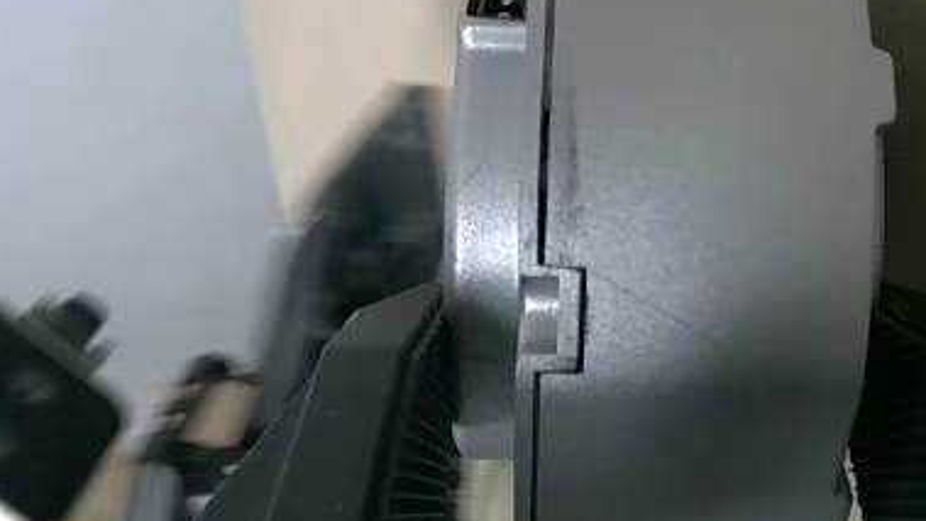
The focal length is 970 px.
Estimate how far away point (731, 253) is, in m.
0.077
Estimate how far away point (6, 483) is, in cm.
16.8
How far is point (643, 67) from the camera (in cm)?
8.0
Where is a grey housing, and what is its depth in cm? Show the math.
Pixel: (670, 116)
Opposite edges: (448, 215), (875, 242)
Apparent size = √((875 − 448)² + (242 − 215)²) = 428 px
Real size ≈ 3.7 cm
Depth = focal length × real size ÷ apparent size = 970 × 3.7 ÷ 428 = 8.4 cm
